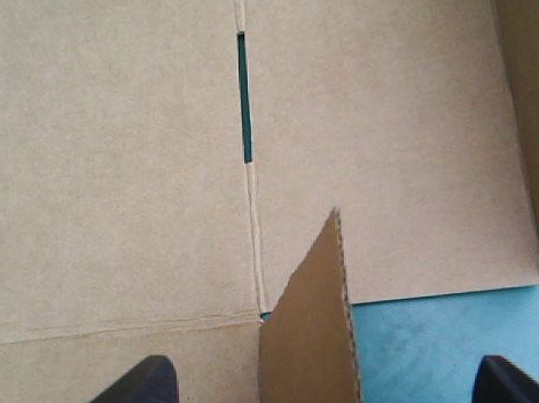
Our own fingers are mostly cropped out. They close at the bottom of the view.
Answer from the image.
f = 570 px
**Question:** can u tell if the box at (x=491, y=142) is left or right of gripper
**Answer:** right

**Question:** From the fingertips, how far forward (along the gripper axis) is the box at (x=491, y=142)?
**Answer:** 0.124 meters

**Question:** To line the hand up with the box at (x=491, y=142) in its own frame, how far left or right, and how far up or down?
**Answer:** right 0.068 meters, then up 0.032 meters

